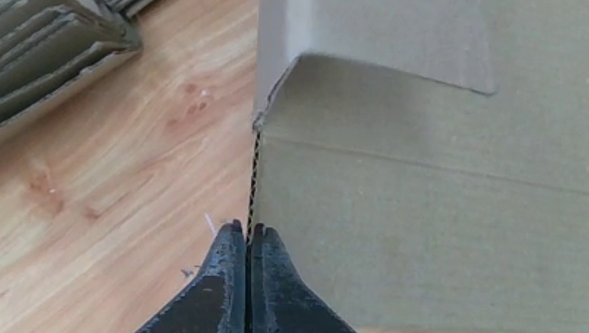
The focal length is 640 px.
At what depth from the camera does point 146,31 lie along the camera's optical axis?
1.049 ft

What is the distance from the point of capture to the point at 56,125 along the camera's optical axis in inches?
12.64

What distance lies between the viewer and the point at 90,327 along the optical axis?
0.961 feet

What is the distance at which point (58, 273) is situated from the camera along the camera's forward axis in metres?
0.303

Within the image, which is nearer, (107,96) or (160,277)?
(160,277)

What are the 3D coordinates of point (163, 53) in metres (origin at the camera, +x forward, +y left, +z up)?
(0.315, 0.066, 0.057)

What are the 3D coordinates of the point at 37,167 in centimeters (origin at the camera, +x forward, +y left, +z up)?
(31.9, 13.3, -0.1)

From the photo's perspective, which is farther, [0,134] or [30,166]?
[30,166]

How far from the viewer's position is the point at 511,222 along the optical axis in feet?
0.728

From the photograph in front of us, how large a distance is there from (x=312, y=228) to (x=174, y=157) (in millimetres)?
131

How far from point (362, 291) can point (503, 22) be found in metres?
0.109

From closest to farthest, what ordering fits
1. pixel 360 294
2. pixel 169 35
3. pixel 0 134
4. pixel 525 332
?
pixel 360 294 < pixel 525 332 < pixel 0 134 < pixel 169 35

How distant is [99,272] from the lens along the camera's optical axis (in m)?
0.298

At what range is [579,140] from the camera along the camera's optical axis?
235 mm

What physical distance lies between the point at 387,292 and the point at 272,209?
0.047 metres

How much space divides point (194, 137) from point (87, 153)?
0.058 m

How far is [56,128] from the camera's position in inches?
12.63

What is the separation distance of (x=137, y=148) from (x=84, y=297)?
75 millimetres

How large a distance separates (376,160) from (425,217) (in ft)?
0.082

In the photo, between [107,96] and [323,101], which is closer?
[323,101]

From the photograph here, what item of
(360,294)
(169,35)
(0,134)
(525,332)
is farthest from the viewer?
(169,35)

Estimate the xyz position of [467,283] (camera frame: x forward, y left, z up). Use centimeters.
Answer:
(21.3, -5.7, -3.9)

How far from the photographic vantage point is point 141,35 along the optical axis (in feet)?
1.048
